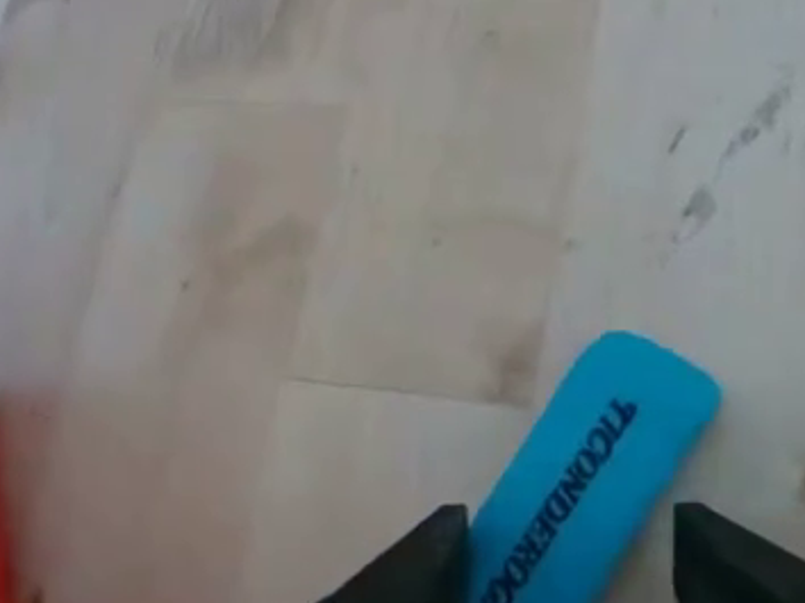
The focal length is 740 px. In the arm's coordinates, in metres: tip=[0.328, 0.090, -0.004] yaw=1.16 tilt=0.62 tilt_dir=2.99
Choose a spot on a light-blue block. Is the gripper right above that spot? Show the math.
Light-blue block: pixel (585, 519)
Going straight down, the gripper lands at: (565, 532)
Offset right in the image ~ 0.003 m
Offset up in the image ~ 0.001 m
Image right, in the arm's axes = (cos(yaw), sin(yaw)) = (cos(1.16), sin(1.16)) = (0.399, 0.917)
Image up, in the arm's axes = (-sin(yaw), cos(yaw)) = (-0.917, 0.399)
Move = offset right * image right + offset up * image up = 0.003 * (0.399, 0.917) + 0.001 * (-0.917, 0.399) = (0.000, 0.003) m
Goal = tip + move = (0.328, 0.090) + (0.000, 0.003) = (0.328, 0.093) m
Length of the move = sqrt(0.000**2 + 0.003**2) = 0.003 m
Lined up (within 0.02 m)? 0.003 < 0.02, so yes
